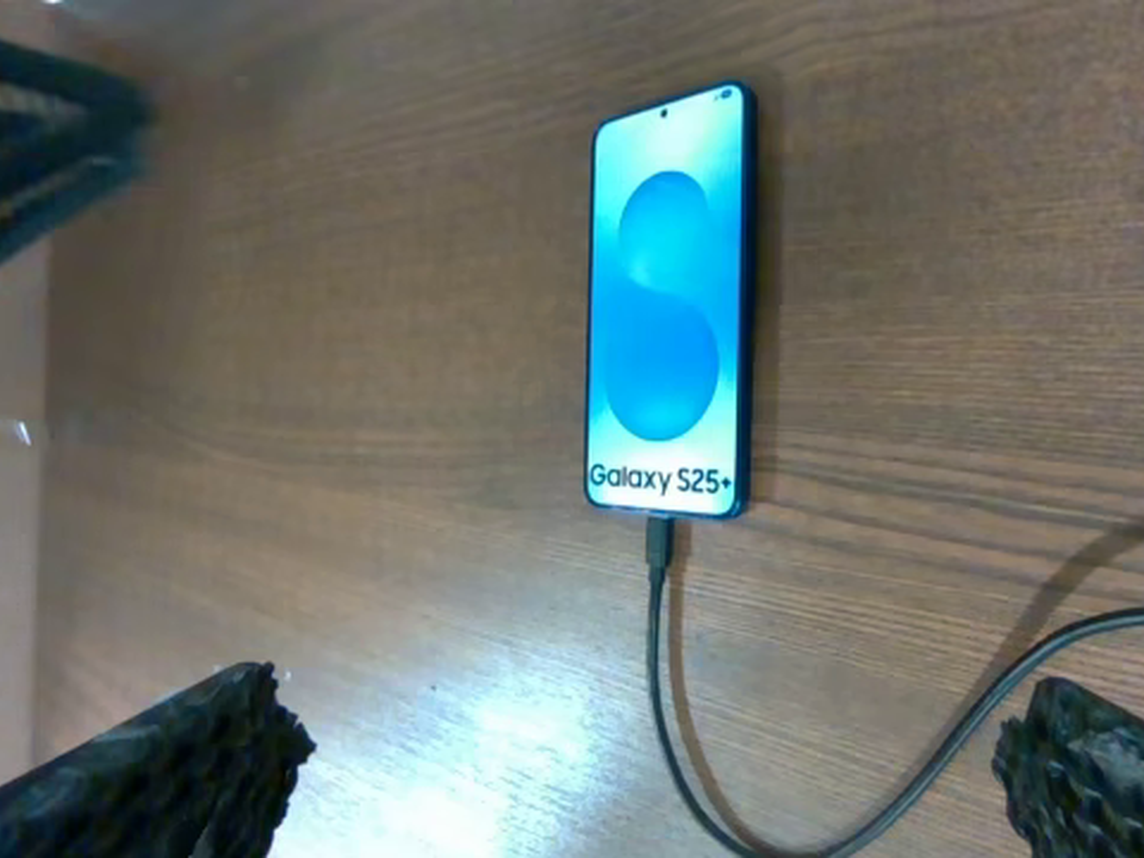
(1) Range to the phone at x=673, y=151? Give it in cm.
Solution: Approx. 29.5 cm
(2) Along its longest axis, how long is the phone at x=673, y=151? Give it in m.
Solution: Approx. 0.158 m
